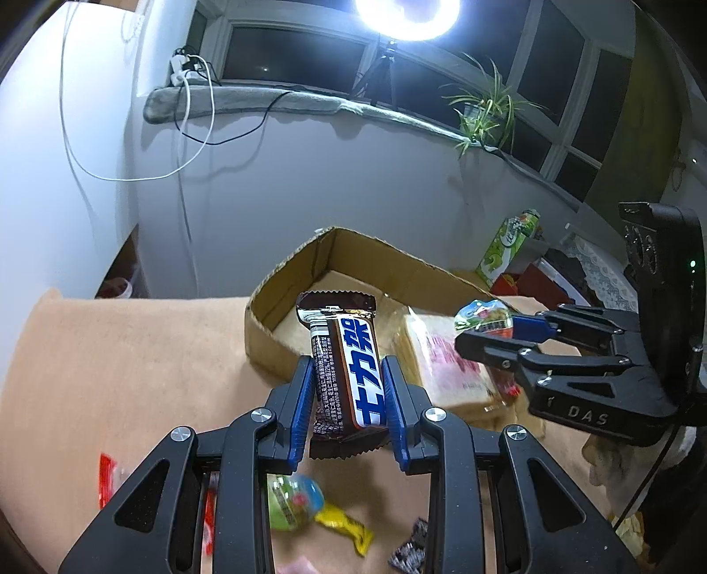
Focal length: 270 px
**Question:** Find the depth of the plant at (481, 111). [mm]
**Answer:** The plant at (481, 111) lies at roughly 505 mm from the camera.

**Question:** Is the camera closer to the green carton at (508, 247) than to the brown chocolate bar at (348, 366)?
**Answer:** No

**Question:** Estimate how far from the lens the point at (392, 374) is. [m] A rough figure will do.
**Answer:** From where the picture was taken, the point at (392, 374) is about 0.10 m away.

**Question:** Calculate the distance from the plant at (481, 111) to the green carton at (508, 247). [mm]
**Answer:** From the plant at (481, 111) to the green carton at (508, 247) it is 477 mm.

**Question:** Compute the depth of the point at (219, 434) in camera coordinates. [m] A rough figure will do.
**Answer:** The camera sees the point at (219, 434) at a depth of 0.07 m.

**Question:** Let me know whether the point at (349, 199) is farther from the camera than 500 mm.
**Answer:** Yes

